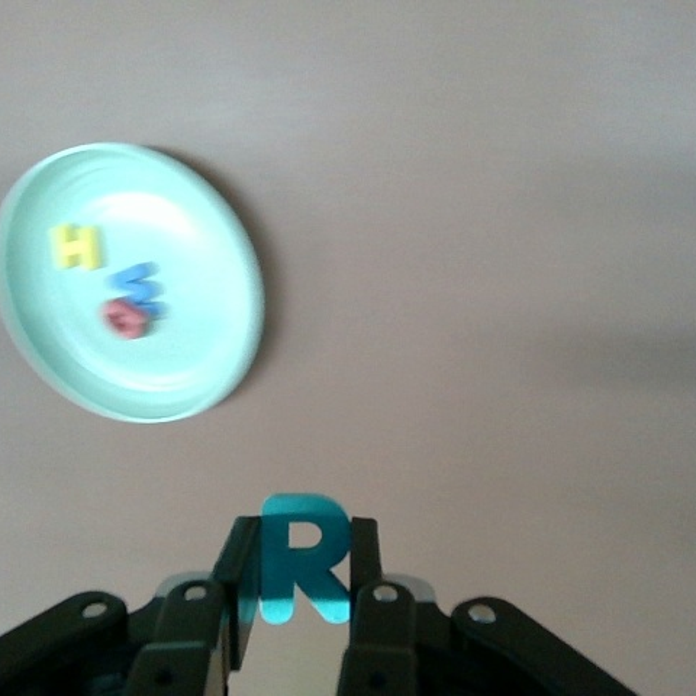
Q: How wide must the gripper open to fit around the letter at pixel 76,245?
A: Close to 3.5cm.
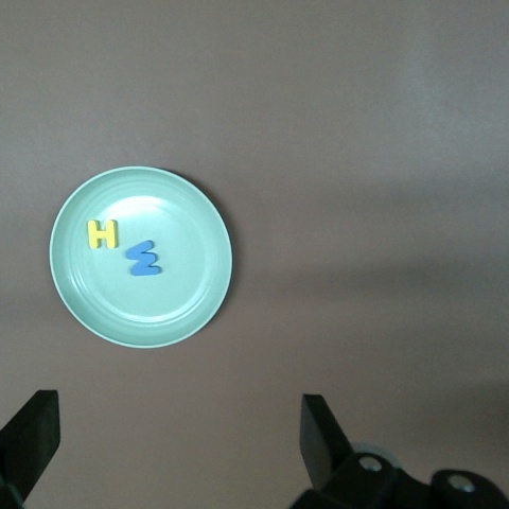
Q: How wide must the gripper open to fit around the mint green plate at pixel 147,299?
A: Close to 19.9cm.
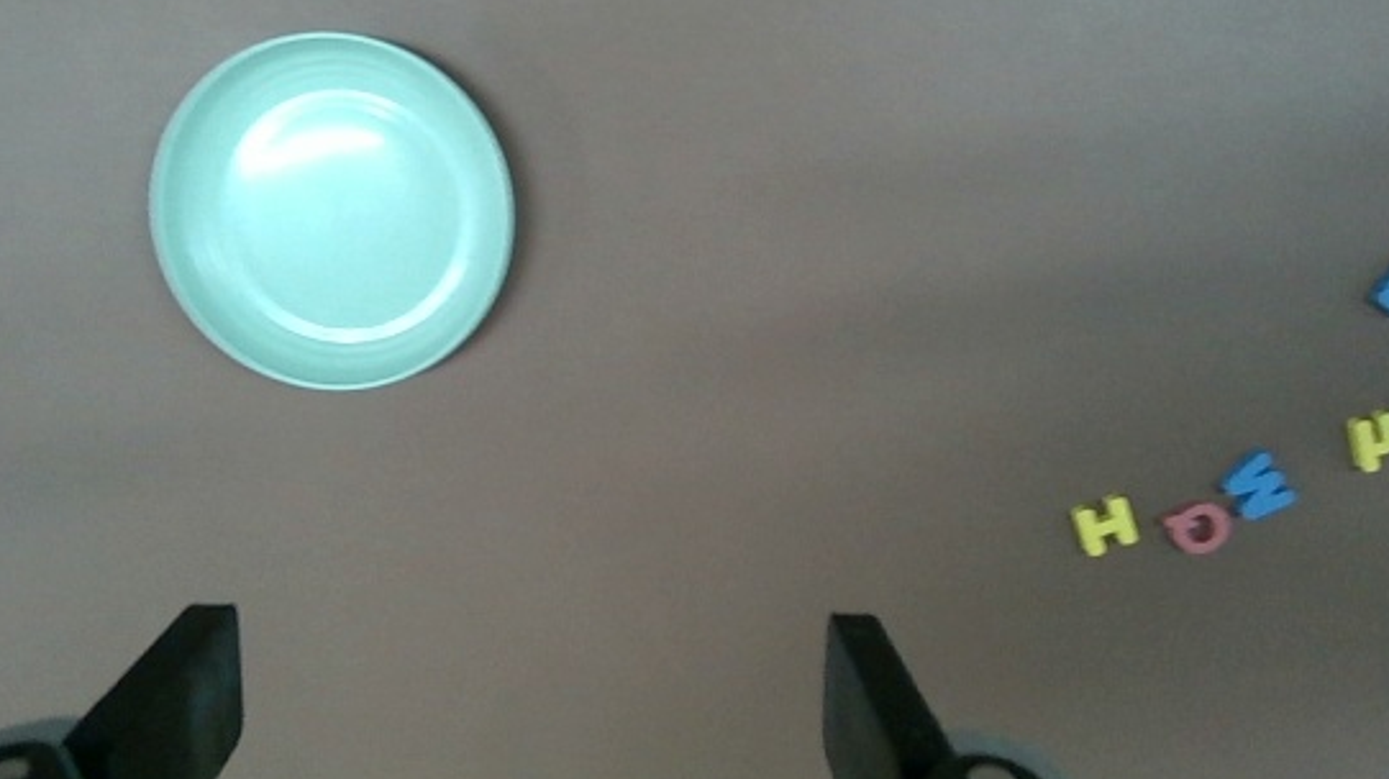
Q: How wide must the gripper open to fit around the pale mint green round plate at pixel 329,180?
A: Close to 20.2cm.
